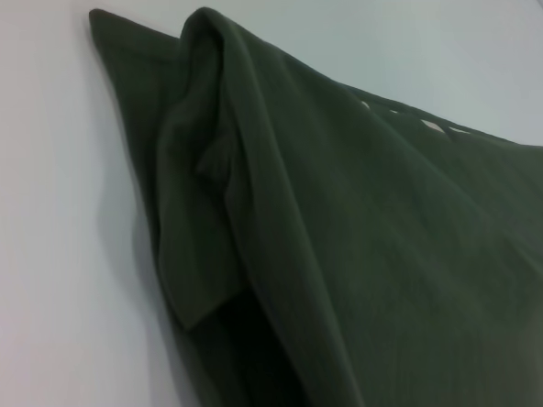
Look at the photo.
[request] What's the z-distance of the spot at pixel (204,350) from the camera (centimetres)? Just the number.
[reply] 20.4
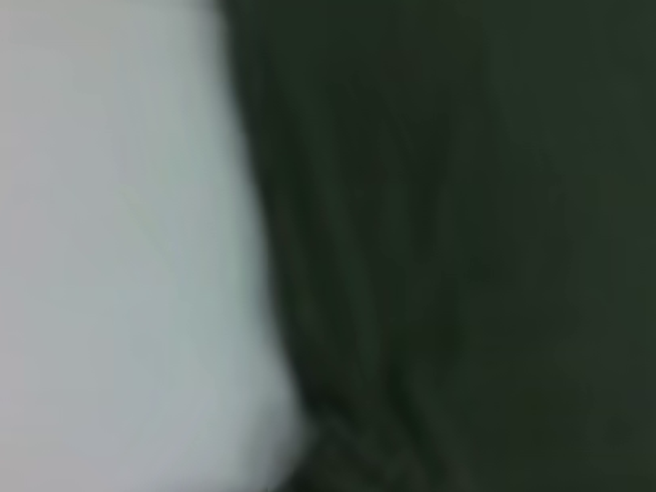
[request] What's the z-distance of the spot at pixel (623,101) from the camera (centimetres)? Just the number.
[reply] 45.6
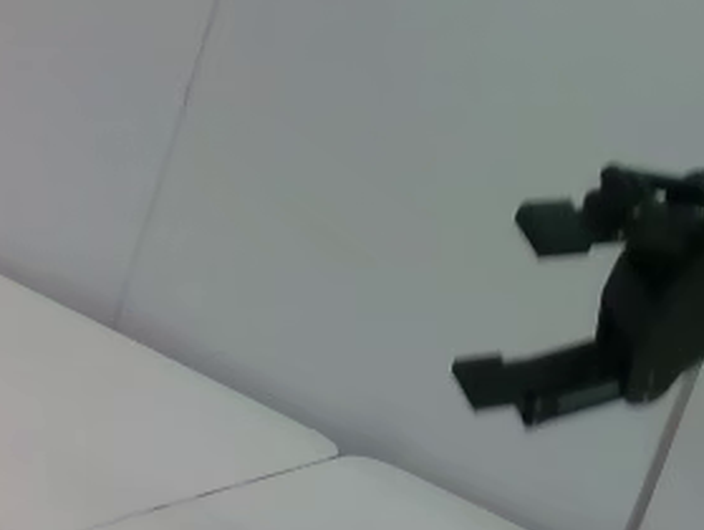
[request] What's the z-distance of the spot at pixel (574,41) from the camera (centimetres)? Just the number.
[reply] 90.3
